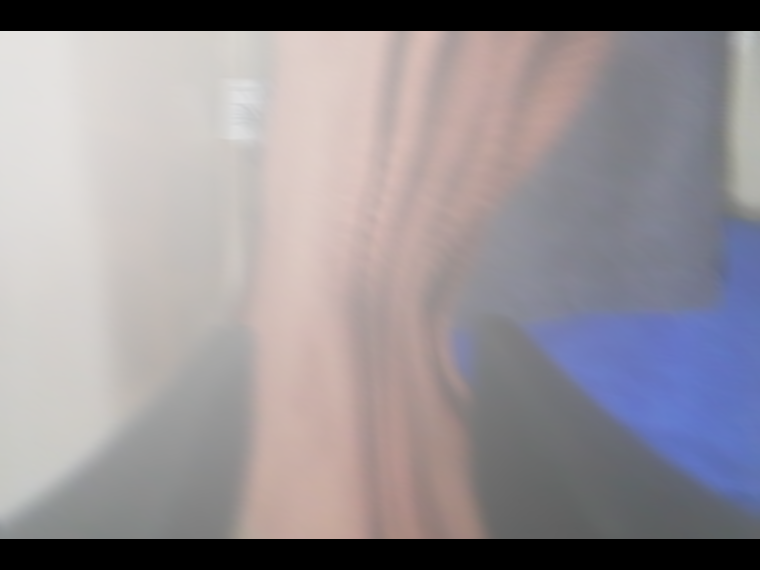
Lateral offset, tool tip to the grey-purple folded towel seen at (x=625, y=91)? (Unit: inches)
right: 4.0

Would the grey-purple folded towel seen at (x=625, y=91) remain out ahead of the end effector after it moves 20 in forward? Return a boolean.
false

